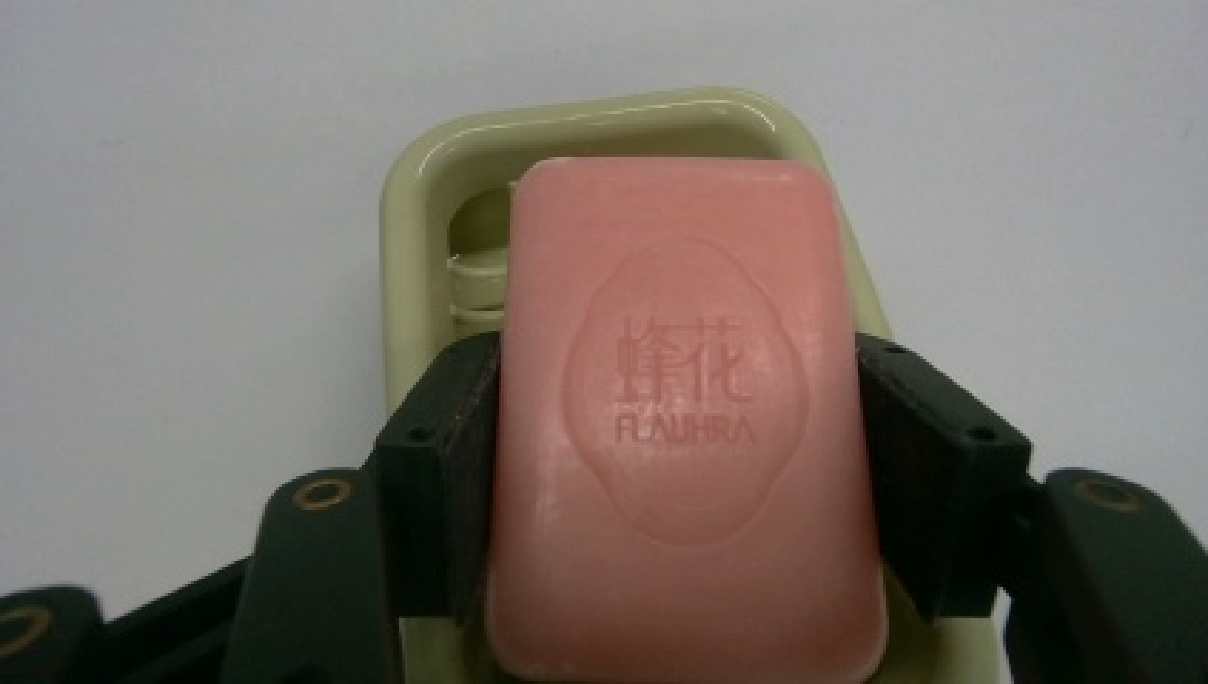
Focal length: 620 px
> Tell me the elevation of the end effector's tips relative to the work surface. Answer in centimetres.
Approx. 2.0 centimetres
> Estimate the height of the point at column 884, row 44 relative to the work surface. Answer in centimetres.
Approx. 0.0 centimetres
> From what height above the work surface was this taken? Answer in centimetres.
Approx. 12.8 centimetres
